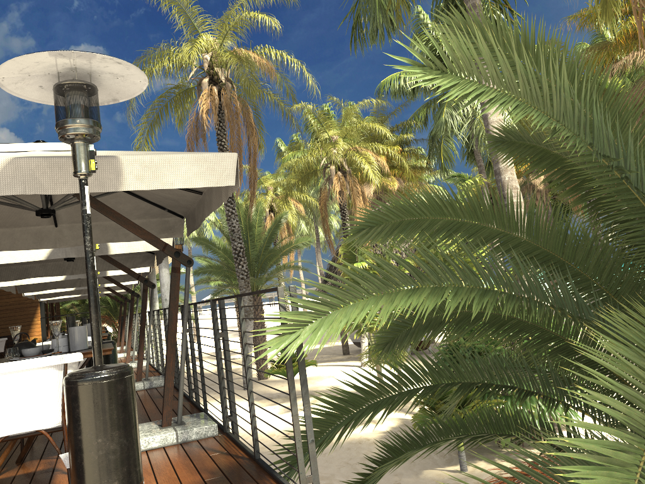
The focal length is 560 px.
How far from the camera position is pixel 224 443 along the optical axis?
151 inches

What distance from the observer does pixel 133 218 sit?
5474 mm

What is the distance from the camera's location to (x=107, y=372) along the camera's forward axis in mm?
2523

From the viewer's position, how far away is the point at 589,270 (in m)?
3.32

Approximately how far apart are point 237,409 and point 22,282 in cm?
706

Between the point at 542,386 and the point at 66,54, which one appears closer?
the point at 66,54

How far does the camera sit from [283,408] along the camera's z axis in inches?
542

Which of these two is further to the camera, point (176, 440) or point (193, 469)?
point (176, 440)

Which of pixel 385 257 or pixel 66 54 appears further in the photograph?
pixel 385 257

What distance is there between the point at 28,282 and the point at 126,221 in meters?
5.72

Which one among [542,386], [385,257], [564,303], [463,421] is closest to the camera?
[564,303]

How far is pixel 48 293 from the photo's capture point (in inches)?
561

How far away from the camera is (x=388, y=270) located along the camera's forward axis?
8.80 feet

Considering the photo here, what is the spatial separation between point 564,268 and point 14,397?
124 inches

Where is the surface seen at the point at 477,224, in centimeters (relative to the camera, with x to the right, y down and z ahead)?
(102, -5, 365)

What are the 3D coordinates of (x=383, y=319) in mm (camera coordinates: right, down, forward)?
(266, 387, 2445)

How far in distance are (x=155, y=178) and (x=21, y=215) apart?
2.36 metres

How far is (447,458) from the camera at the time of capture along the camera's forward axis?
347 inches

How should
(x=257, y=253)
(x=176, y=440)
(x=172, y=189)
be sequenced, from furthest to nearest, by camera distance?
(x=257, y=253) > (x=172, y=189) > (x=176, y=440)

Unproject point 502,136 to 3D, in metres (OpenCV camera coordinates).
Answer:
(1.49, -0.78, 4.62)

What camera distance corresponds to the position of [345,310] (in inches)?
101

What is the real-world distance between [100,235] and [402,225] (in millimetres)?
3092

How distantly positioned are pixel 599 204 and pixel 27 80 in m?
3.52
